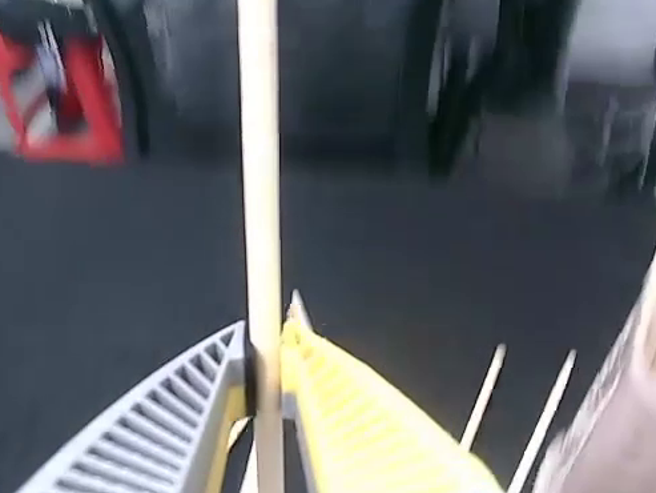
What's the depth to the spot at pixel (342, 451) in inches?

3.7in.

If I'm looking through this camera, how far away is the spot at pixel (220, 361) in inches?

4.6in.

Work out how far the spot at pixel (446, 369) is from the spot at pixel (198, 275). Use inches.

7.2in.

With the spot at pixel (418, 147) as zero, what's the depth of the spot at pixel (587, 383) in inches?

-15.3in.

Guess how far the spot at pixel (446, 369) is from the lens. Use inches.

15.1in.

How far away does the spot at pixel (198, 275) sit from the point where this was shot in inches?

17.2in.

